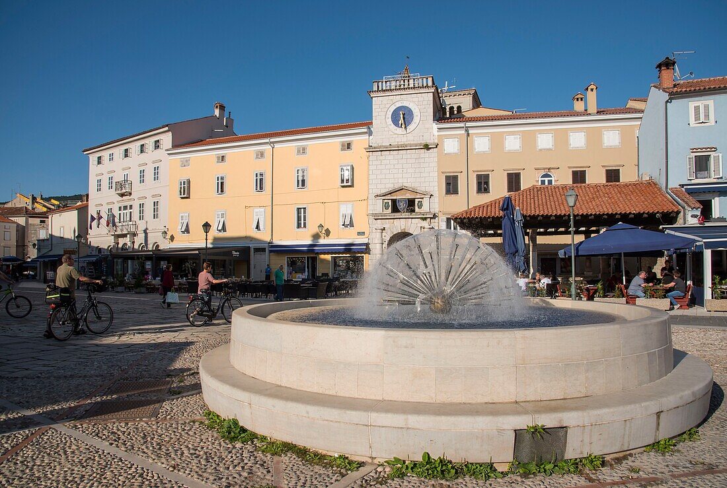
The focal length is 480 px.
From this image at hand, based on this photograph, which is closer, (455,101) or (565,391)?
(565,391)

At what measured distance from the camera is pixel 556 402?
3.84m

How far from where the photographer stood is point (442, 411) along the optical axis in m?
3.60

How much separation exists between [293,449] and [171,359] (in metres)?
4.69

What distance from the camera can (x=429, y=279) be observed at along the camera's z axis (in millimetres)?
7445

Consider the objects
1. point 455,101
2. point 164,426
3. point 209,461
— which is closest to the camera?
point 209,461

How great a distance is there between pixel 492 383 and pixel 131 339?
27.7ft

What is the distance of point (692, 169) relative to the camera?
23141 mm

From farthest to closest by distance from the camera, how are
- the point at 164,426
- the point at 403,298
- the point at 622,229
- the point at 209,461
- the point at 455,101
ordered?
1. the point at 455,101
2. the point at 622,229
3. the point at 403,298
4. the point at 164,426
5. the point at 209,461

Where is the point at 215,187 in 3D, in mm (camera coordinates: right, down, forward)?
(-10760, -4122, 34938)

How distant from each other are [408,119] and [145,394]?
26.9 metres

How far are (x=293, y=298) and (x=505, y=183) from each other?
15.1m

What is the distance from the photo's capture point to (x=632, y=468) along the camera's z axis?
3564 mm

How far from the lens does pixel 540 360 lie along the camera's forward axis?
388 centimetres

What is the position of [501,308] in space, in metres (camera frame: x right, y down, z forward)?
(2.18, 1.01, 7.58)

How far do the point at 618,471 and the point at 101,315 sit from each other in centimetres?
1059

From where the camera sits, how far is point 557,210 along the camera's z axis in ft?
64.5

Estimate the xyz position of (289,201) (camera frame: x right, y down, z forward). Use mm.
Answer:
(-4981, -2859, 32562)

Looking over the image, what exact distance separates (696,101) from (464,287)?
23185 mm

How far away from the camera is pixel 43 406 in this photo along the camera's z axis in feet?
17.1

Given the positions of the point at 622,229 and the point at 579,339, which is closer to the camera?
the point at 579,339

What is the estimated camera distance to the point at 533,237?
832 inches

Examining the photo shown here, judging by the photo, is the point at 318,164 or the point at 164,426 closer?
the point at 164,426
